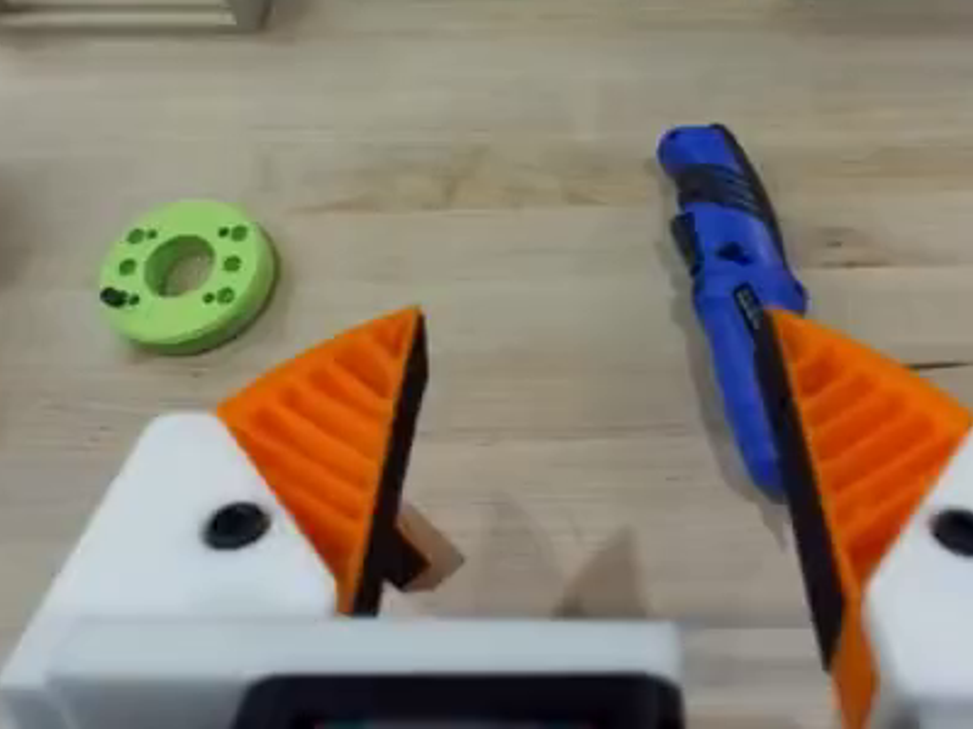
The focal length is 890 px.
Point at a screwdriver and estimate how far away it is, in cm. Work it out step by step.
Position in the image: (727, 279)
Edge pixels: (698, 322), (806, 293)
Size in the image = sqrt((806 - 698)^2 + (322 - 293)^2) = 112 px
Physical size ≈ 5.5 cm
Depth = focal length * physical size / size in the image = 890 * 5.5 / 112 = 43.7 cm
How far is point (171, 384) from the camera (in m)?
0.47
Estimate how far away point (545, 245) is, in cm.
49.5
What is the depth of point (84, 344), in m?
0.48
